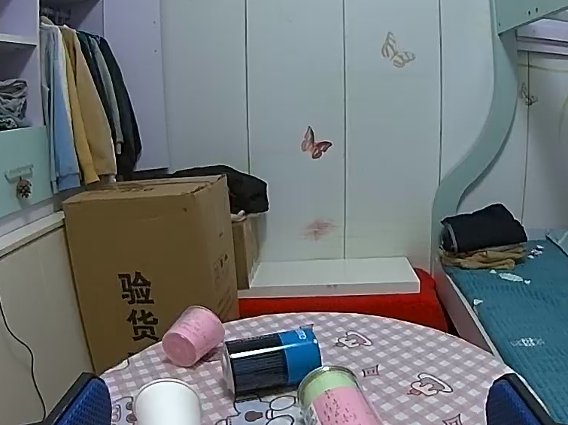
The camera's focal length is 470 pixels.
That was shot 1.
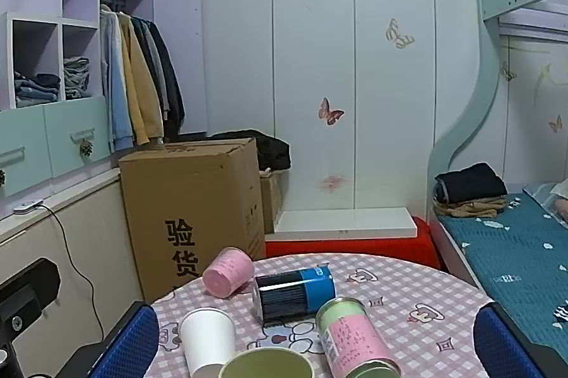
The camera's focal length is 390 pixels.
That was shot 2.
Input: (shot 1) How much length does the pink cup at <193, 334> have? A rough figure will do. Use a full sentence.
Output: The longest visible dimension of the pink cup at <193, 334> is 4 inches.
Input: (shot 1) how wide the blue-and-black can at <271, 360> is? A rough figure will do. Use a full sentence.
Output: The estimated width of the blue-and-black can at <271, 360> is 3 inches.
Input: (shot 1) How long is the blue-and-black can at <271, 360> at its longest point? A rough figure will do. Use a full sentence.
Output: The overall length of the blue-and-black can at <271, 360> works out to 4 inches.
